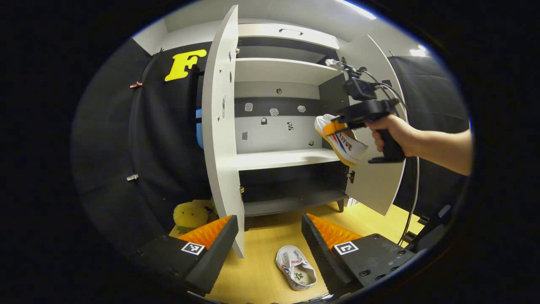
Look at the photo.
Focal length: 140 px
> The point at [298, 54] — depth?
53.0 centimetres
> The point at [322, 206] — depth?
62.8 centimetres
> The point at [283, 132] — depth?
69.7 centimetres
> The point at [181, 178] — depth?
74.3 centimetres
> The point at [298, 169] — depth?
74.3 centimetres
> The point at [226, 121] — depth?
27.7 centimetres
